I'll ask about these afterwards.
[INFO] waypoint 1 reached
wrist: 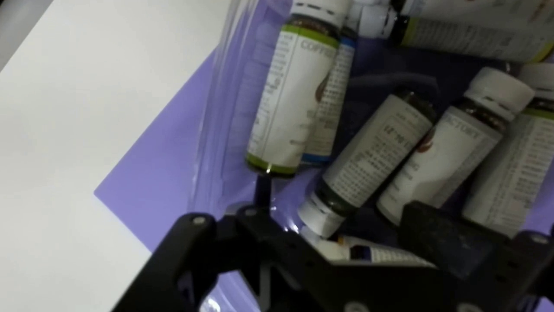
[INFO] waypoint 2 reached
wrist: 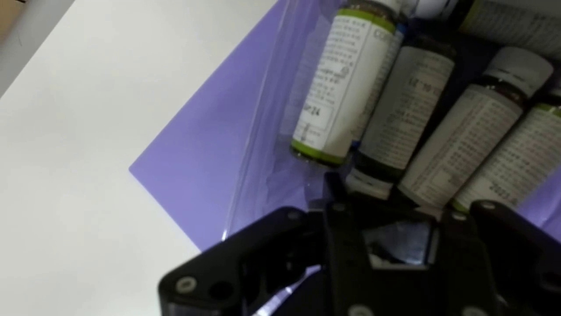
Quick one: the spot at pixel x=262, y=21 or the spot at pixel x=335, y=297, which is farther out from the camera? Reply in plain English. The spot at pixel x=262, y=21 sits farther back.
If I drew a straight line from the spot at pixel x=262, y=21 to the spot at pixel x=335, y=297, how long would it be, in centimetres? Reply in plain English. About 14.7 centimeters.
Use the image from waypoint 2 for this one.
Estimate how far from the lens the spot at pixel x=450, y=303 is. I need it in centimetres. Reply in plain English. It's roughly 7.2 centimeters from the lens.
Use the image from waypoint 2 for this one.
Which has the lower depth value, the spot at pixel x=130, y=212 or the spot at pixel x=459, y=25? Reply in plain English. The spot at pixel x=459, y=25 is nearer the lens.
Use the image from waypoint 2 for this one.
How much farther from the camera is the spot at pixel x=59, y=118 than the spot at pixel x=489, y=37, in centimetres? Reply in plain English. 7.3 centimeters farther.
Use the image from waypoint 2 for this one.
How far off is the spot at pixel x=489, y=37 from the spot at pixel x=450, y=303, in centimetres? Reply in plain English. approx 11.7 centimeters
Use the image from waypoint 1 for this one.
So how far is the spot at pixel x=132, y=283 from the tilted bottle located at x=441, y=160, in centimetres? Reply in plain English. About 12.5 centimeters.
